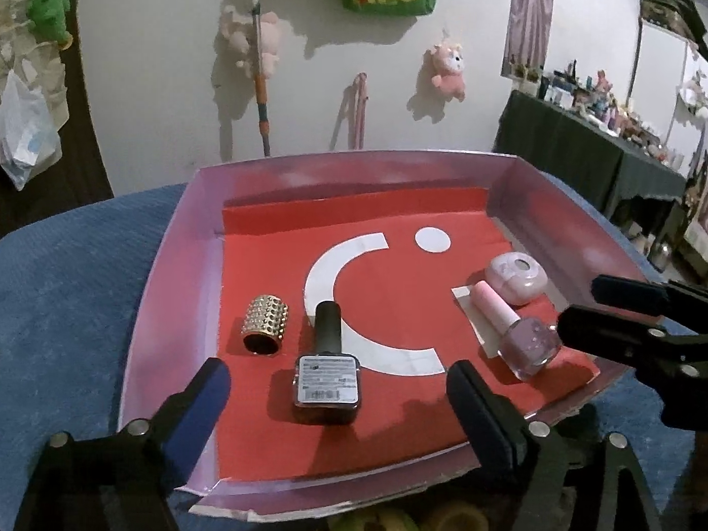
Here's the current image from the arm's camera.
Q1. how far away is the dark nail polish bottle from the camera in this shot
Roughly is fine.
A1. 151 mm

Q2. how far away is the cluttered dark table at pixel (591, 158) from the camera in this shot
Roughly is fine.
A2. 824 mm

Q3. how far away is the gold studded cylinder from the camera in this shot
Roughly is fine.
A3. 173 mm

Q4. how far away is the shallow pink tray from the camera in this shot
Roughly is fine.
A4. 143 mm

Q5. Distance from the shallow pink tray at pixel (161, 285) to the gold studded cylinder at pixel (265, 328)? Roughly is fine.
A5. 63 mm

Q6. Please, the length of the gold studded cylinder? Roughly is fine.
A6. 38 mm

